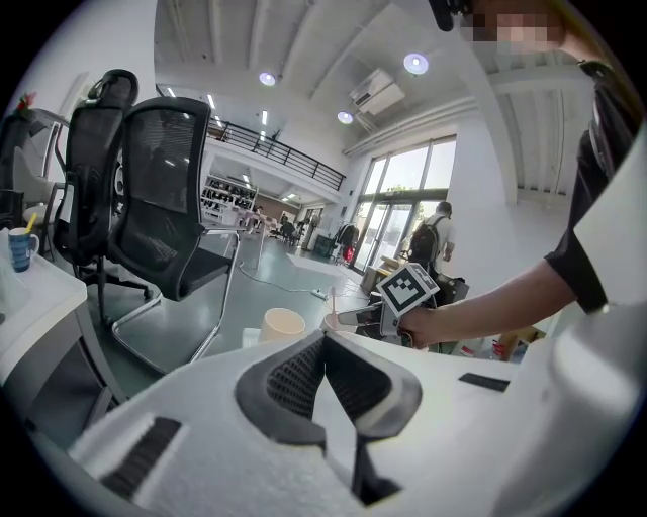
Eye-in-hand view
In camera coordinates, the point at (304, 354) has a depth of 8 cm.
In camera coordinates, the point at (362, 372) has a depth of 7 cm.
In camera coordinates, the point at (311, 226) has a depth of 593 cm.
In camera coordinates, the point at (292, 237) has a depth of 506 cm.
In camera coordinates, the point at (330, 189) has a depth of 587 cm.
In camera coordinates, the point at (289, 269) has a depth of 265 cm.
